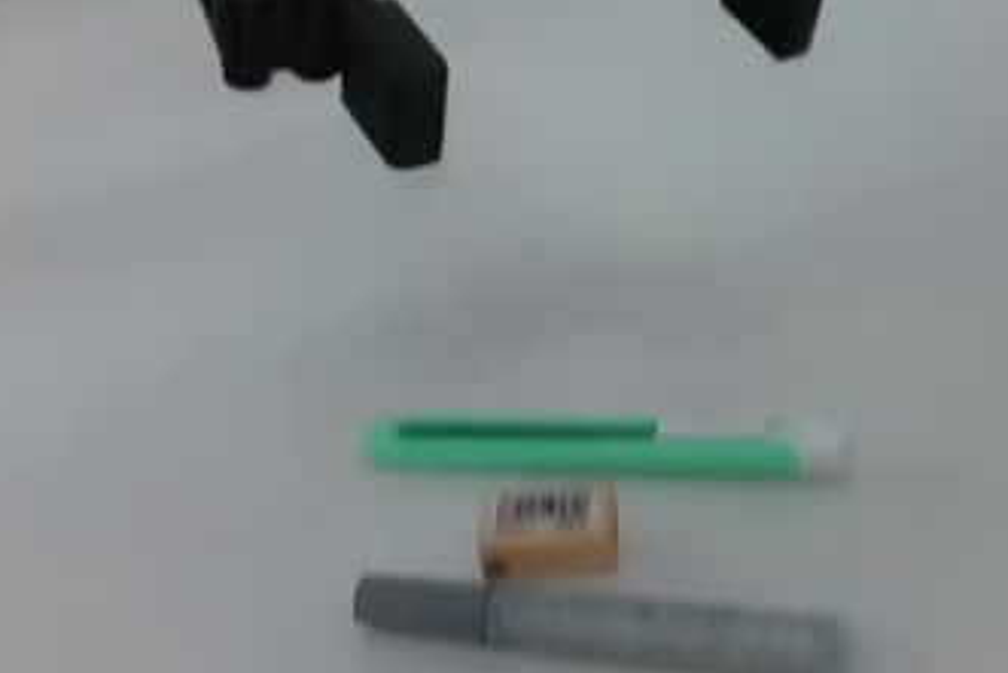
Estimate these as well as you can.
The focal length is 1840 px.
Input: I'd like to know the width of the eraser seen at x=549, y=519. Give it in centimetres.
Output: I'd put it at 2.2 cm.
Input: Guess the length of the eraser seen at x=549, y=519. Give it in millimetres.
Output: 32 mm, roughly.
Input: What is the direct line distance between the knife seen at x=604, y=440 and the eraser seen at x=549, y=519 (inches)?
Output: It comes to 1.6 in.
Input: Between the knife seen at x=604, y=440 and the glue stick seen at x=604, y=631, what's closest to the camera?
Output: I'd say the glue stick.
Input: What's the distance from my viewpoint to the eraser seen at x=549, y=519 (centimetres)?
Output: About 43.6 cm.
